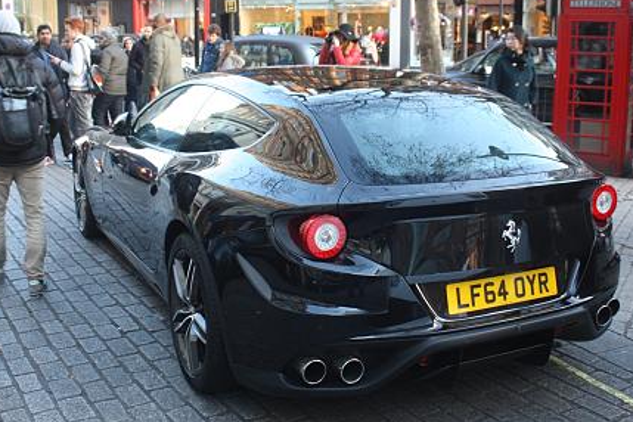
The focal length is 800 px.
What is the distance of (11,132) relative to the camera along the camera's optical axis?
17.3 ft

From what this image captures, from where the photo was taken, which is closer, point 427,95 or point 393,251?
point 393,251

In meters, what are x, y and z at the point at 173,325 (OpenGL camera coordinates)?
(-0.76, -0.60, -4.28)

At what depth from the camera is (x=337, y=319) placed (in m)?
3.30

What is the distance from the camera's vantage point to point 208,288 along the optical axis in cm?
377

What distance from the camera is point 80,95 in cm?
1138

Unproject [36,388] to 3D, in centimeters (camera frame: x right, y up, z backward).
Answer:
(-144, -91, -416)

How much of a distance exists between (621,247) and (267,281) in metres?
4.43

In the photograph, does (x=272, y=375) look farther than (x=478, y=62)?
No

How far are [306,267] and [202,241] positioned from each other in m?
0.73

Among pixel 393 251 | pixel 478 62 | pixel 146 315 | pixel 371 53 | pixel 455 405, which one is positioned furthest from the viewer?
pixel 371 53

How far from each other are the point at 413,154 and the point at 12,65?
10.2 ft

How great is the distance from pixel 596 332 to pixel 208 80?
274 cm

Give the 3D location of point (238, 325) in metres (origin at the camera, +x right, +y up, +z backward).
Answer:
(-0.35, -0.50, -3.57)

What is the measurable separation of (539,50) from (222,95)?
12.7 metres

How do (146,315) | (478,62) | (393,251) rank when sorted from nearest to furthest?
(393,251), (146,315), (478,62)

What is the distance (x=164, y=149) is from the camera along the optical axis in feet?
16.3

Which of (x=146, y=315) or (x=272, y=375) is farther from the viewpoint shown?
(x=146, y=315)

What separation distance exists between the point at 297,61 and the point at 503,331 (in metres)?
10.3

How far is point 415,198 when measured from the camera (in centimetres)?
338

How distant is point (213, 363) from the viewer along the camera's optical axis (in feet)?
12.7

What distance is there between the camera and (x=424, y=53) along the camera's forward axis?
1155 cm

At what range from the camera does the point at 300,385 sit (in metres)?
3.44
